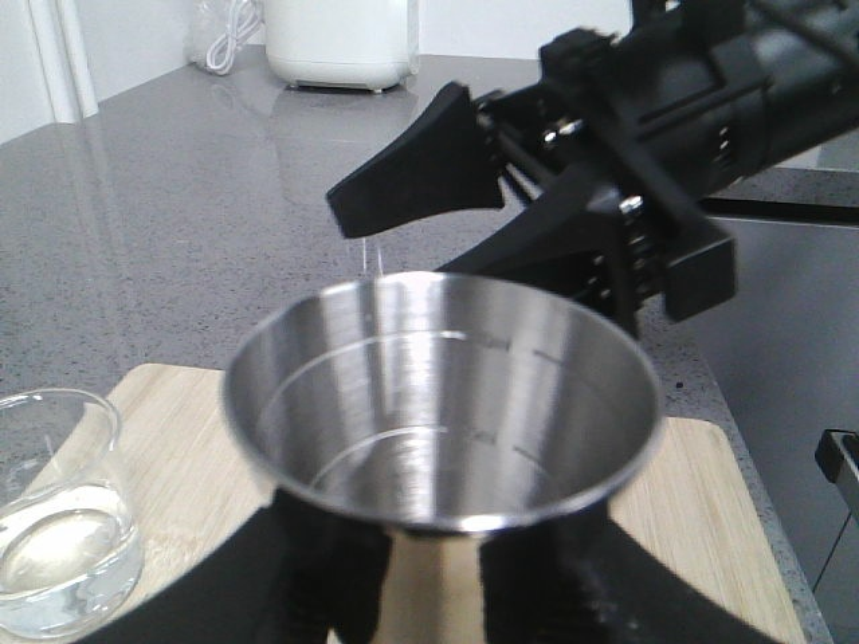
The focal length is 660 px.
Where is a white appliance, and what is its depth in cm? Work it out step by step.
Location: (341, 40)
Endpoints: (266, 45), (418, 45)
Apparent size = 418 - 266 = 152 px
Real size: about 21.2 cm
Depth = focal length * real size / apparent size = 660 * 21.2 / 152 = 92.1 cm
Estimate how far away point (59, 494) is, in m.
0.186
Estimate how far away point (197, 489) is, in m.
0.258
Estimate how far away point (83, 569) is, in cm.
21.1
